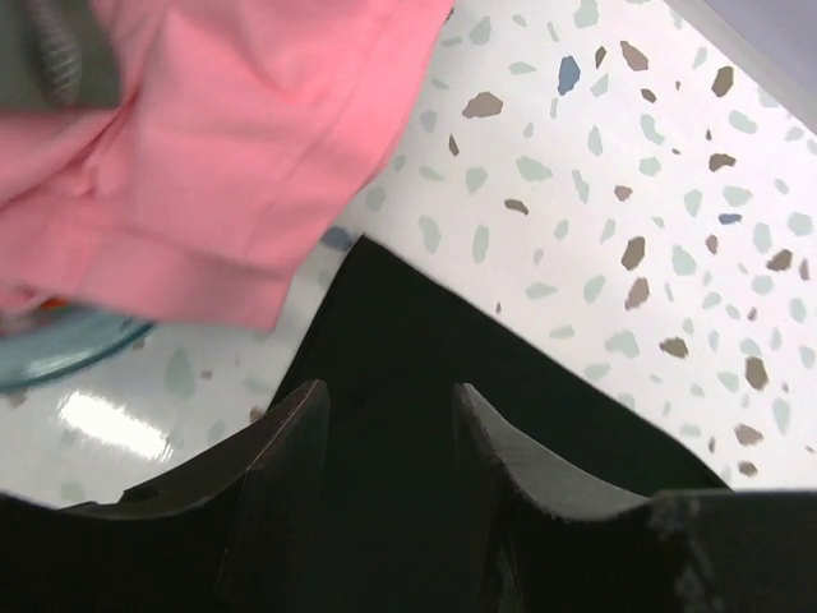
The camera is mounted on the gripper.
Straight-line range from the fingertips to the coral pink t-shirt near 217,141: 8.6 cm.
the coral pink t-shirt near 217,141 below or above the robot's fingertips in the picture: Above.
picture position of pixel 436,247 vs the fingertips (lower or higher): Higher.
